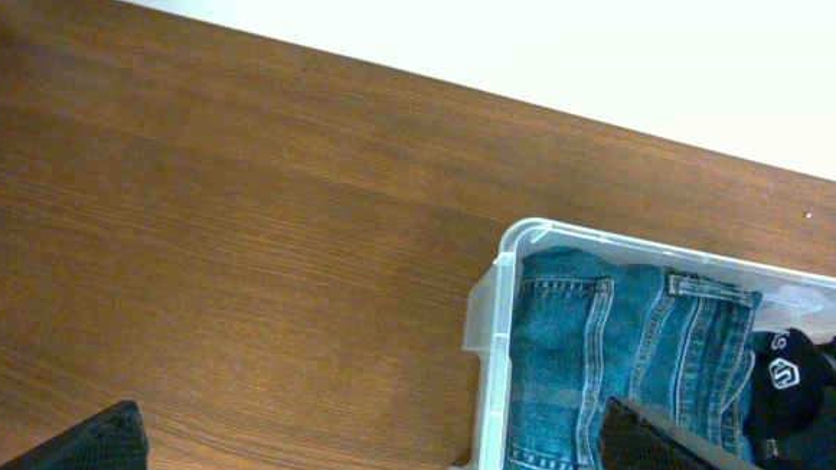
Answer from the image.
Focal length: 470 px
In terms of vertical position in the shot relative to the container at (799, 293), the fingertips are further down.
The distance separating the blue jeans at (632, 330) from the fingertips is 12.2 inches.
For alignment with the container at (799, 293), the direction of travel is right.
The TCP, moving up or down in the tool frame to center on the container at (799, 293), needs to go 4.3 inches down.
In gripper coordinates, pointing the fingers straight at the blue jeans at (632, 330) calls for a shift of 7.4 inches right and 4.9 inches down.
